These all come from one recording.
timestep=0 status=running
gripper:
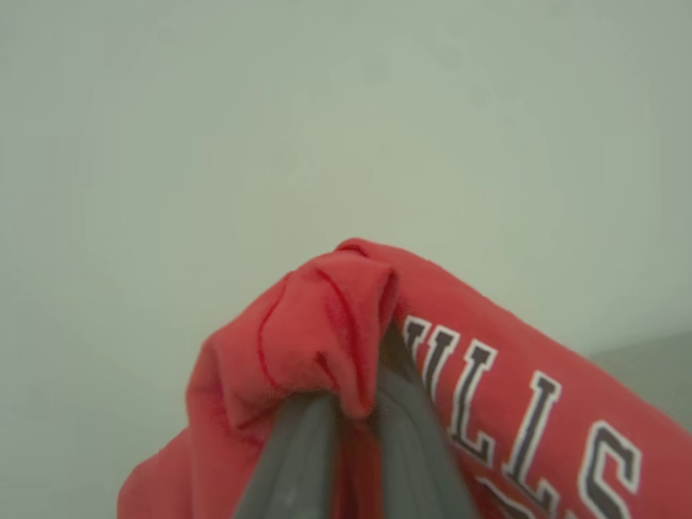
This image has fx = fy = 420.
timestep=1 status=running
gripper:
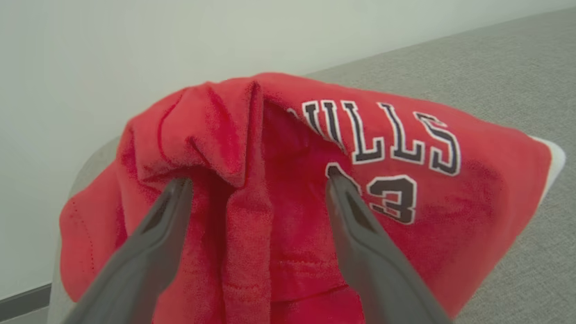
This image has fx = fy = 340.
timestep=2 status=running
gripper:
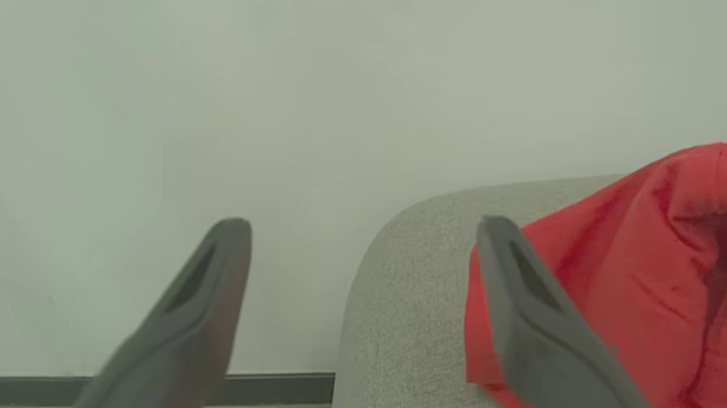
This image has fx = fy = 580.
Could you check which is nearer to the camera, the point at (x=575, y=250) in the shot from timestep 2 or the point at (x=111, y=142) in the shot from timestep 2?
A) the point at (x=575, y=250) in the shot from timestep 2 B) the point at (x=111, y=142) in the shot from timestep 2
A
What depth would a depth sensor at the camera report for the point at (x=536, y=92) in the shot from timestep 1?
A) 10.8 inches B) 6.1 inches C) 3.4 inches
A
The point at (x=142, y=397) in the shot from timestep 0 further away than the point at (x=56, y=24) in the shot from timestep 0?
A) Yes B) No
A
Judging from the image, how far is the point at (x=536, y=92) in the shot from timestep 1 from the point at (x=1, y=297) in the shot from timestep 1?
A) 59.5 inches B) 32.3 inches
B
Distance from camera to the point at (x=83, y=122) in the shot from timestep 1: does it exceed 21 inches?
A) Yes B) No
B
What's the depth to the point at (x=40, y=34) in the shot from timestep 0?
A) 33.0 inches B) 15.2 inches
B
